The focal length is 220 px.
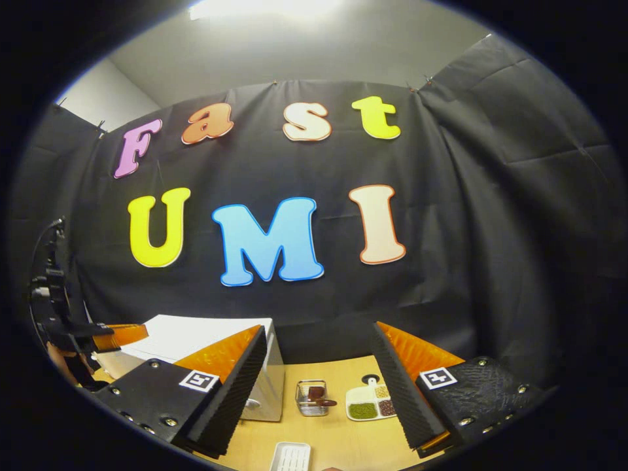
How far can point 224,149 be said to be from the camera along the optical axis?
65.7 centimetres

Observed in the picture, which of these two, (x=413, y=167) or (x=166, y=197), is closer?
(x=166, y=197)

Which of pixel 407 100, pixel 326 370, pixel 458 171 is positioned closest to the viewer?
pixel 326 370

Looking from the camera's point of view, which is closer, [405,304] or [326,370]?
[326,370]

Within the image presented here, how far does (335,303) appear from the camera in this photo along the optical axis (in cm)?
65.9

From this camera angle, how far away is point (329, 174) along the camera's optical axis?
703 mm

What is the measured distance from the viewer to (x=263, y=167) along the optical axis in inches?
26.66

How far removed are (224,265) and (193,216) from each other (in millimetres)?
217

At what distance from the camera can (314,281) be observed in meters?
0.666

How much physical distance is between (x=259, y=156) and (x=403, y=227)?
23.22 inches

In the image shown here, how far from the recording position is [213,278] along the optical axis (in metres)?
0.628

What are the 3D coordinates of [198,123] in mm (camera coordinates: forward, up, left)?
(638, 521, 470)

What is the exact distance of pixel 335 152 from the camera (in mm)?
712

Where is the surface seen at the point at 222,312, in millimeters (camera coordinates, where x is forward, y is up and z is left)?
(620, -295, 312)

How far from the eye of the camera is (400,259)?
0.689m

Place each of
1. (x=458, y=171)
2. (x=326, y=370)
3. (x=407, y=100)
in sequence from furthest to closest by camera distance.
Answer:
(x=407, y=100)
(x=458, y=171)
(x=326, y=370)

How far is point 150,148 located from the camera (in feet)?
1.983

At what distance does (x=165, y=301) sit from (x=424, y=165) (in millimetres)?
1152

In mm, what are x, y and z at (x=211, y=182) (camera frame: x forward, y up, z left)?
(646, 209, 356)

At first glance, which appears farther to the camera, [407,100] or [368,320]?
[407,100]

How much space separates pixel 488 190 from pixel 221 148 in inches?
38.51

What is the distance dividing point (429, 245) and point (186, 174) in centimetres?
93.3

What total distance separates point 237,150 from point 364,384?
960 millimetres
